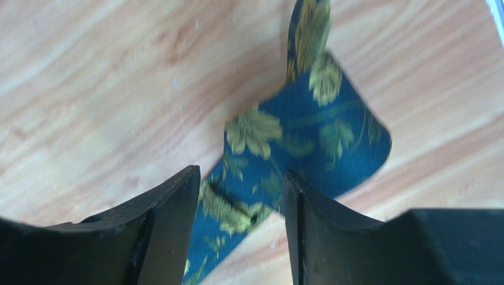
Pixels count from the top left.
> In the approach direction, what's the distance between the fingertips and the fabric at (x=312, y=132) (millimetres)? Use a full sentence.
Measured along the approach axis, the fingertips are short of the fabric at (x=312, y=132) by 5 mm.
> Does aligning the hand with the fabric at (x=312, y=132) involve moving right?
yep
